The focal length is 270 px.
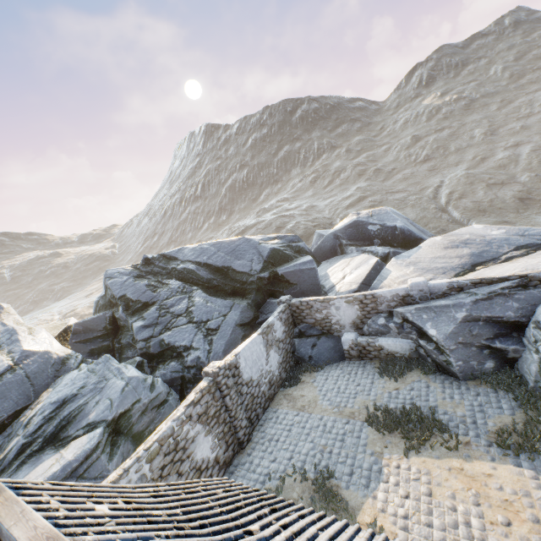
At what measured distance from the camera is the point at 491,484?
21.7 feet

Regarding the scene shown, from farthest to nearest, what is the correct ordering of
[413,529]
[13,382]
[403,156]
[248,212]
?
[248,212] > [403,156] > [13,382] > [413,529]

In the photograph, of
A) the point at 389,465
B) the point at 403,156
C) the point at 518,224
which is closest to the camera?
the point at 389,465

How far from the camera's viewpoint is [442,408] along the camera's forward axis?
29.6ft

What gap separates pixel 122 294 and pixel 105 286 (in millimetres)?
3027

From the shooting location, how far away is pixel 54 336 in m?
16.9

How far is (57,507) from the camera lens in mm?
2604

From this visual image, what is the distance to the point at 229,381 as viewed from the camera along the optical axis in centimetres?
962

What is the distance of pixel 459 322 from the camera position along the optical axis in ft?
33.1

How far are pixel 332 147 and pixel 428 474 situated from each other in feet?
264

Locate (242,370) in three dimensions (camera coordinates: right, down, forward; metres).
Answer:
(-1.10, 3.88, 10.47)

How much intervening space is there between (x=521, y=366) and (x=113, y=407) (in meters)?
14.6

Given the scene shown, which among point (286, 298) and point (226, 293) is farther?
point (226, 293)

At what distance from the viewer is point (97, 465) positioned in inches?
343

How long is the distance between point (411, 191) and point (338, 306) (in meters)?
36.6

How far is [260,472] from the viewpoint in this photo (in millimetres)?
8734

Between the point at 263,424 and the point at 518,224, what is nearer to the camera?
the point at 263,424

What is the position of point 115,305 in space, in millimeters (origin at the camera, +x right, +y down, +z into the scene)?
(-10304, 2330, 17969)

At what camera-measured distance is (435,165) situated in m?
47.1

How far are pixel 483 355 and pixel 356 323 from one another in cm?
491

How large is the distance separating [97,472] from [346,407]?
28.4 feet

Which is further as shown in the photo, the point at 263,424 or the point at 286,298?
the point at 286,298

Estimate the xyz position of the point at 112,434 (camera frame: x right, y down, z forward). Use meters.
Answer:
(-5.75, 5.96, 9.86)
